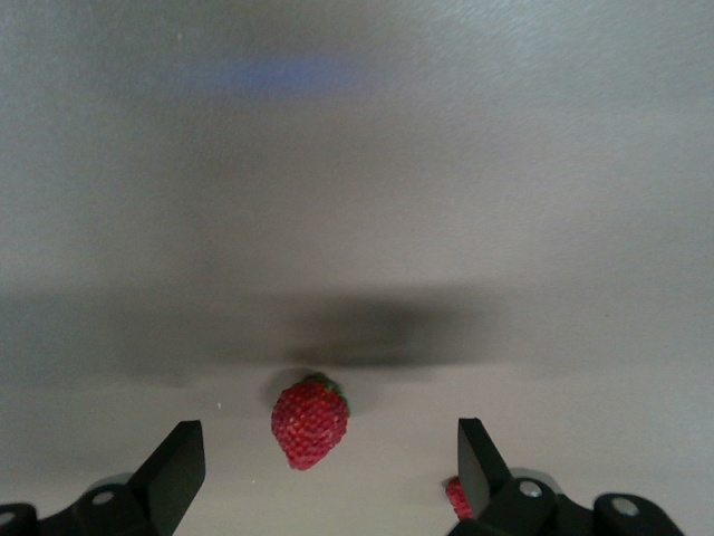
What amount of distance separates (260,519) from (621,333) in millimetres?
215

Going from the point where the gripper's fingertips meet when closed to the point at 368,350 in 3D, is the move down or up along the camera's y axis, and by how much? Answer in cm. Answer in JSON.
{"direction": "up", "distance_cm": 2.6}

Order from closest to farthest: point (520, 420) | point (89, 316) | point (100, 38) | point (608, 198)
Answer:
point (100, 38) < point (608, 198) < point (89, 316) < point (520, 420)

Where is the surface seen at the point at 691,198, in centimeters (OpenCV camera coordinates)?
(11.4, -2.5, 14.7)

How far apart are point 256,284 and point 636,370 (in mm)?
167

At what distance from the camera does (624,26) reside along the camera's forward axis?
0.12 m

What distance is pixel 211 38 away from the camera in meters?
0.12

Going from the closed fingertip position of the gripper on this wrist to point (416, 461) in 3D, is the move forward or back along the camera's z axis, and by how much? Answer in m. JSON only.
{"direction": "forward", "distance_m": 0.056}

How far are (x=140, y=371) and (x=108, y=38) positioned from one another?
0.13m

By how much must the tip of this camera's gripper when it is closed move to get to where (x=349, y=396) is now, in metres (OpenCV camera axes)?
(0.006, -0.002, 0.032)

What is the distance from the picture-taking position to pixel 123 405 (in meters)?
0.20

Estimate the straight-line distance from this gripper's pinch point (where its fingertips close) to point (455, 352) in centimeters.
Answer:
6.0

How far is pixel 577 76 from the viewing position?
12.7 centimetres

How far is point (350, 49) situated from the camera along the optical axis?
12.3cm

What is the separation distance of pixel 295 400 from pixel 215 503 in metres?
0.11

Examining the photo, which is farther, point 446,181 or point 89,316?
point 89,316

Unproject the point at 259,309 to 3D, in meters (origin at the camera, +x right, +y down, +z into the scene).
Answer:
(-0.039, 0.016, 0.170)

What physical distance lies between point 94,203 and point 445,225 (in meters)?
0.12

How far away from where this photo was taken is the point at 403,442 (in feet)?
0.70

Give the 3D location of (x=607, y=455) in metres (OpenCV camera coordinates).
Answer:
(0.126, 0.095, 0.218)

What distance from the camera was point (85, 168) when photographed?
14.0cm

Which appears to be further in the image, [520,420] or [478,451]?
[520,420]

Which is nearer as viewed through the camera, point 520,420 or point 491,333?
point 491,333

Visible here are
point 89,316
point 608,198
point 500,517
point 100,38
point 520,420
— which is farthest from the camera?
point 520,420

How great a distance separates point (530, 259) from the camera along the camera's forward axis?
0.521ft

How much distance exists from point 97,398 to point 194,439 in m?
0.08

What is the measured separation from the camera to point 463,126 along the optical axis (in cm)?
13.4
